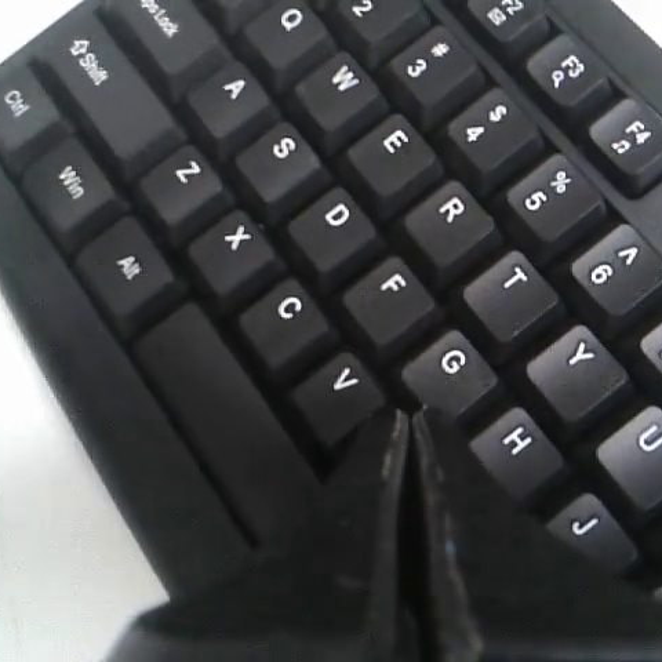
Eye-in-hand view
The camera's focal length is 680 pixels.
sideways offset of the keyboard at pixel 268,221 from fingertips (millimetres; use signs: + is left) ... 28
the keyboard at pixel 268,221 offset from the jaw tips along pointing direction (millimetres) ... 38
Gripper-view vertical move to the keyboard at pixel 268,221 ... up
